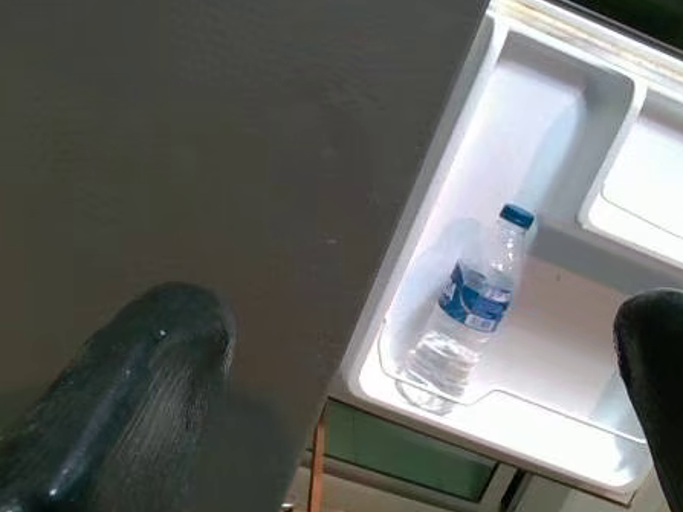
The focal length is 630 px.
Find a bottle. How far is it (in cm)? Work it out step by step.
Position in the image: (477, 295)
Opposite edges: (420, 405), (519, 209)
Size in the image = √((519 − 420)² + (405 − 209)²) = 220 px
Actual size ≈ 21.5 cm
Depth = focal length × actual size ÷ size in the image = 630 × 21.5 ÷ 220 = 61.6 cm
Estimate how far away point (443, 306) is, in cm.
59.1
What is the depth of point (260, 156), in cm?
22.5
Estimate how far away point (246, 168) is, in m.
0.226
